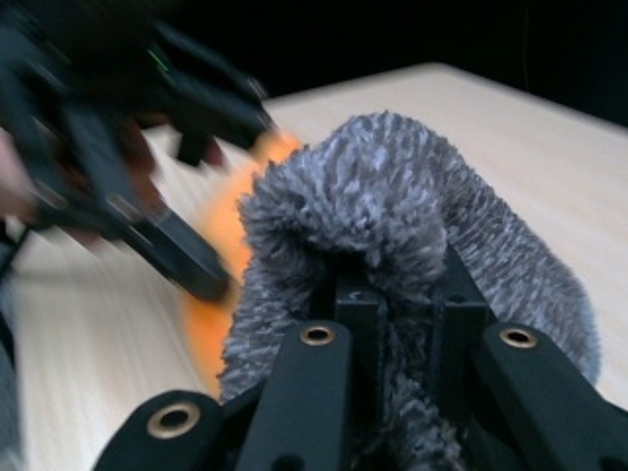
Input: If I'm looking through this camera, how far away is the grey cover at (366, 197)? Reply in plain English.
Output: The camera is 3.1 inches from the grey cover at (366, 197).
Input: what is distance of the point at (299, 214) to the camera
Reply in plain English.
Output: Around 3.2 inches.
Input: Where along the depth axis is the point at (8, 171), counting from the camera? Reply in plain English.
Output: 7.7 inches or so.
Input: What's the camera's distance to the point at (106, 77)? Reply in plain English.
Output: The depth is 6.6 inches.
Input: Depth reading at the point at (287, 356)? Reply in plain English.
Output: Around 2.5 inches.
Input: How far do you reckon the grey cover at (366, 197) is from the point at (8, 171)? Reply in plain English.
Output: Best guess: 7.3 inches.
